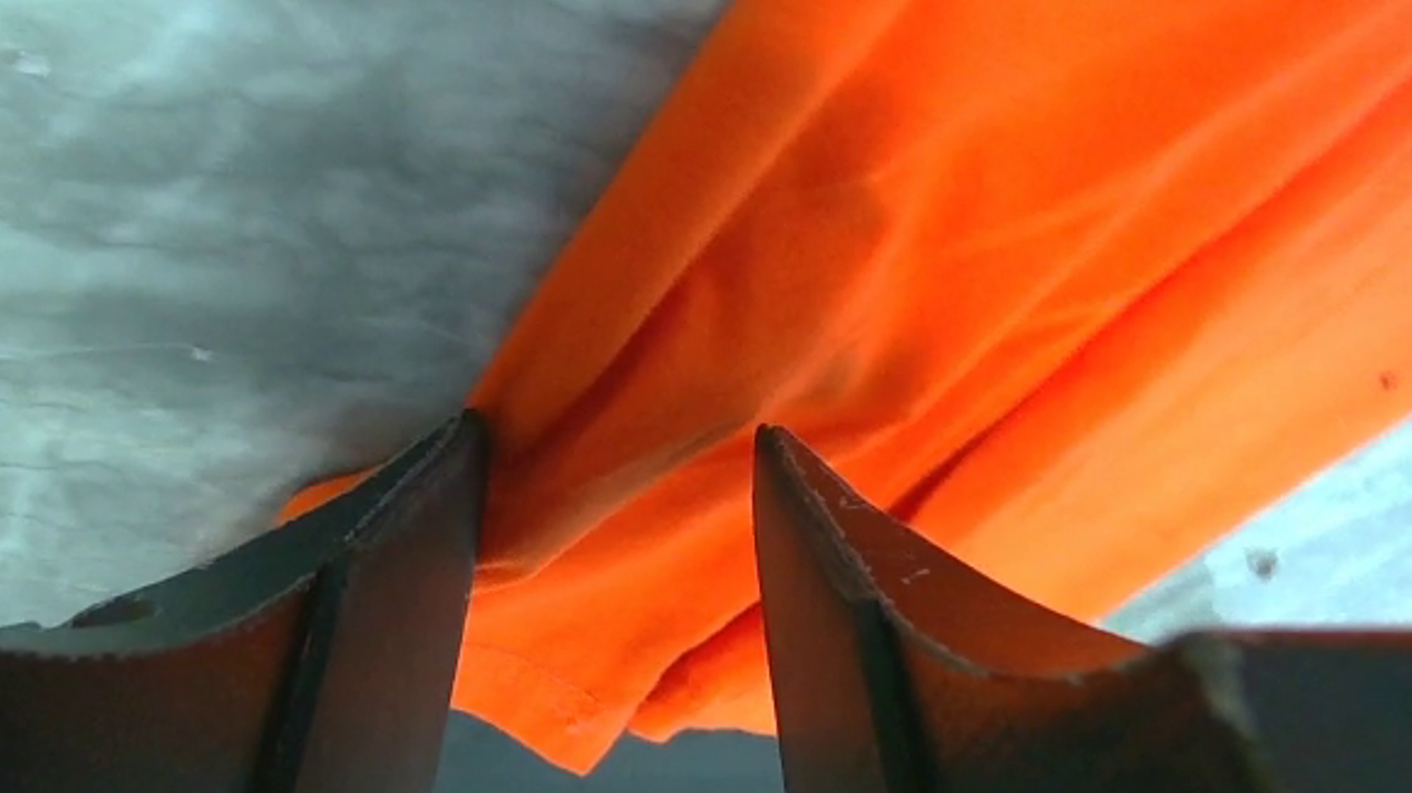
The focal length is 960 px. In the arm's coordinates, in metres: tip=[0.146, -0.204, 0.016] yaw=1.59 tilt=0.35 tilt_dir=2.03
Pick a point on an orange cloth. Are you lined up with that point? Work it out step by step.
Orange cloth: at (1038, 169)
Going straight down, the gripper lands at: (616, 440)
Offset right in the image ~ 0.067 m
Offset up in the image ~ 0.036 m
Image right, in the arm's axes = (cos(yaw), sin(yaw)) = (cos(1.59), sin(1.59)) = (-0.019, 1.000)
Image up, in the arm's axes = (-sin(yaw), cos(yaw)) = (-1.000, -0.019)
Move = offset right * image right + offset up * image up = 0.067 * (-0.019, 1.000) + 0.036 * (-1.000, -0.019) = (-0.037, 0.066) m
Goal = tip + move = (0.146, -0.204) + (-0.037, 0.066) = (0.109, -0.138) m
Distance to move = sqrt((-0.037)**2 + 0.066**2) = 0.076 m
Lined up (within 0.02 m)? 0.076 >= 0.02, so no
